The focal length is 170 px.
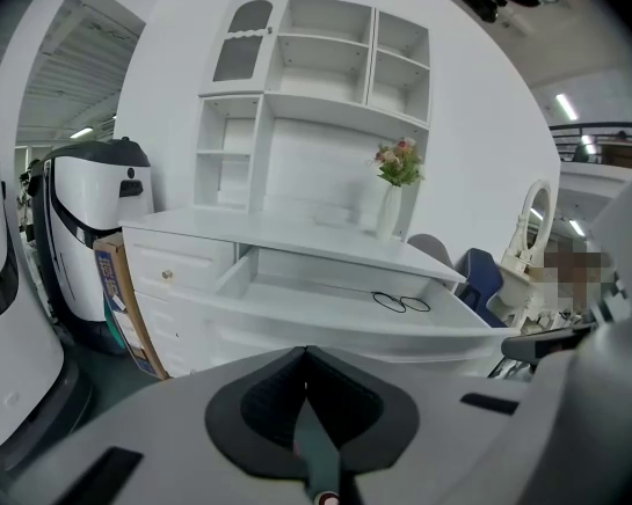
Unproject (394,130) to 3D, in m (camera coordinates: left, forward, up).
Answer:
(-0.377, 0.715, 0.581)

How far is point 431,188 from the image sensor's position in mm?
914

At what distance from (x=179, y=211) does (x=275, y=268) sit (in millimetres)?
473

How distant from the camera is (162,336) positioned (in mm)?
463

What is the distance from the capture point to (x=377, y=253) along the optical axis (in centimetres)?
44.7

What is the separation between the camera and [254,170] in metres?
0.672

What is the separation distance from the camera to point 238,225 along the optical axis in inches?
18.45

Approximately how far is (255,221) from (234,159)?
473mm

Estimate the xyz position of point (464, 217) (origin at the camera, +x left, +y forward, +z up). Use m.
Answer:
(-0.970, 0.965, 0.244)

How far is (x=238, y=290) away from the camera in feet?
1.096

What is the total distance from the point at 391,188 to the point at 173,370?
118.4 centimetres

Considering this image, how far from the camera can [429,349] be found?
19.8 cm

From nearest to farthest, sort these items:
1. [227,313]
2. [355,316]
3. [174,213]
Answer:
[227,313] → [355,316] → [174,213]

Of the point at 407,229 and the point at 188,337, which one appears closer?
the point at 188,337

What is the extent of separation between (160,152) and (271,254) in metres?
1.111

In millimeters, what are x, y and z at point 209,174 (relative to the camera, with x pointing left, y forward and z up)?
(523, 751, 400)

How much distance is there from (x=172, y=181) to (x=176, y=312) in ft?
3.643

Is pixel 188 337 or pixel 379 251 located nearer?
pixel 188 337

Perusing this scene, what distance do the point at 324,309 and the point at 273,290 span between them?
0.136 m

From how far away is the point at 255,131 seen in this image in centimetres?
59.6

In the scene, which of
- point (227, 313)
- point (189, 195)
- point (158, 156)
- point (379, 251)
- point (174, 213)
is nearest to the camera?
point (227, 313)

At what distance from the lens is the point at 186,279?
0.395 metres

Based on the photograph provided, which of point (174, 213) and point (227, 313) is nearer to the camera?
point (227, 313)
